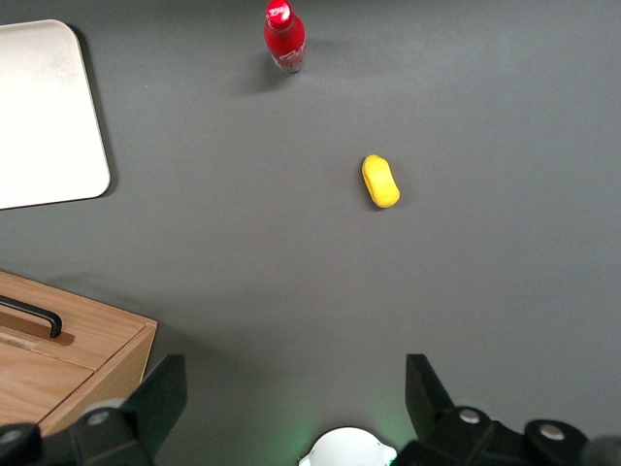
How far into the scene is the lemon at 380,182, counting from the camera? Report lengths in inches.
22 in.
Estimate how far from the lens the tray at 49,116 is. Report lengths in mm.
576 mm.
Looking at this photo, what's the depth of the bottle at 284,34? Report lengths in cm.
43 cm.
